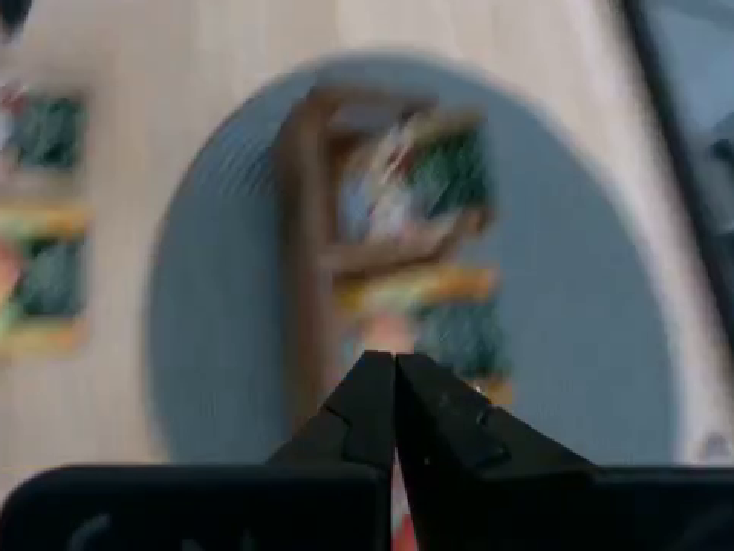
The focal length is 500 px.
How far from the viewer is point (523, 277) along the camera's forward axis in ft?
1.127

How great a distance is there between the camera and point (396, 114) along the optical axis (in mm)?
251

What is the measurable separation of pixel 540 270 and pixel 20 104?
0.323 metres

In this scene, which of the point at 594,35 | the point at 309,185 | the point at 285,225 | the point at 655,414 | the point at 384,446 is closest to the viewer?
the point at 384,446

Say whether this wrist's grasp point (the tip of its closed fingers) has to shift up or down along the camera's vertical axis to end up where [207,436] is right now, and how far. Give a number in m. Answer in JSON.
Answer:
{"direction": "down", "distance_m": 0.057}

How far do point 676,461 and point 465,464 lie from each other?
0.388m

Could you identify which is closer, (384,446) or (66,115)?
(384,446)

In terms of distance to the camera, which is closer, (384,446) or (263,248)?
(384,446)

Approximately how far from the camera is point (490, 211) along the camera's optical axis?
0.809 feet

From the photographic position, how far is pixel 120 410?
21.4 cm

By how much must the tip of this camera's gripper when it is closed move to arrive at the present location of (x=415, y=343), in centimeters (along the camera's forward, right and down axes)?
(12.6, 1.7, 1.4)

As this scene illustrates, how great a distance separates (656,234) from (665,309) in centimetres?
6.4

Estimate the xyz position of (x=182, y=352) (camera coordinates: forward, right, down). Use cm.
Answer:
(23.2, -8.9, 3.7)

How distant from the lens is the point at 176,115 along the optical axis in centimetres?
26.1

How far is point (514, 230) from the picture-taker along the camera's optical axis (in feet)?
1.148

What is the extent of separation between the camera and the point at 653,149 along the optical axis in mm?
451

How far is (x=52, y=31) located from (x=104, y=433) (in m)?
0.202

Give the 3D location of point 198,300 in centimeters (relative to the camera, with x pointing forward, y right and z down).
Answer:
(24.2, -8.4, 1.3)

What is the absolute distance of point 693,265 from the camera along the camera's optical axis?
1.427 feet

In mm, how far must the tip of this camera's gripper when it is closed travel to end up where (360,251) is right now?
133

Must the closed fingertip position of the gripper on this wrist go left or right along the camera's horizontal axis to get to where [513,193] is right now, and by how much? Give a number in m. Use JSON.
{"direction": "right", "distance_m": 0.099}

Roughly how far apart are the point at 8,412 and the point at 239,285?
0.113 metres

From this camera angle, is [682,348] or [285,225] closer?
[285,225]

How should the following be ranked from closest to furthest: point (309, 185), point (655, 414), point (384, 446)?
point (384, 446) < point (309, 185) < point (655, 414)

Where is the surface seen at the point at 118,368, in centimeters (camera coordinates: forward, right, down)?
(21.8, -11.3, 4.2)

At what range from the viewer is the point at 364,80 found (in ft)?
1.062

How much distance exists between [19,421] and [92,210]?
0.324ft
